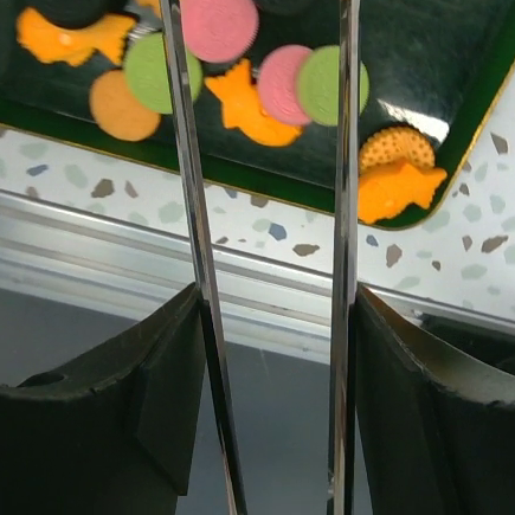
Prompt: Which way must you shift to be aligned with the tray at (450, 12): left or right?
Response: Right.

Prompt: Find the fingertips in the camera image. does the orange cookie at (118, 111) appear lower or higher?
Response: In the camera image, the orange cookie at (118, 111) appears higher than the fingertips.

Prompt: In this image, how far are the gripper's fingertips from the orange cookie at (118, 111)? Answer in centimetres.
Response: That's about 19.3cm.

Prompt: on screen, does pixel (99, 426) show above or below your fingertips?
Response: Pixel (99, 426) appears below the fingertips in the picture.

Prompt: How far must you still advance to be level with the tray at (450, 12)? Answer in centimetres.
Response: Looks like 18.3cm.

